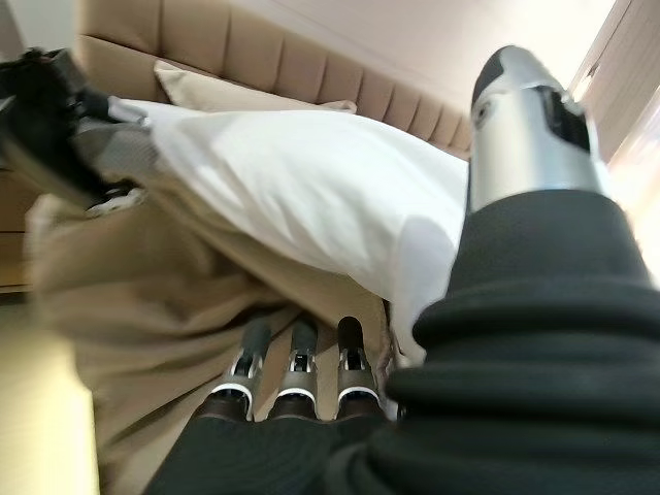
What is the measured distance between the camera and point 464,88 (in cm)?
165.1

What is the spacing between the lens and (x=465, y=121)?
170.6cm

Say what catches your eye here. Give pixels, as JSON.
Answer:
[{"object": "beige sheet", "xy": [155, 277]}, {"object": "padded beige headboard", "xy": [258, 62]}, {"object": "duvet", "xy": [308, 186]}]
